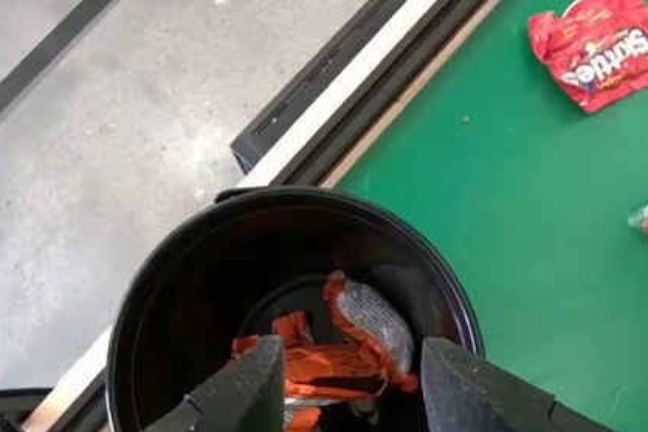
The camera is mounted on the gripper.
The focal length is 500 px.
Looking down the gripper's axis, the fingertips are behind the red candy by 23.4cm.
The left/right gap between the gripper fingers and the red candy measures 16.8cm right.
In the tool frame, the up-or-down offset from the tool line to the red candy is 7.9cm up.
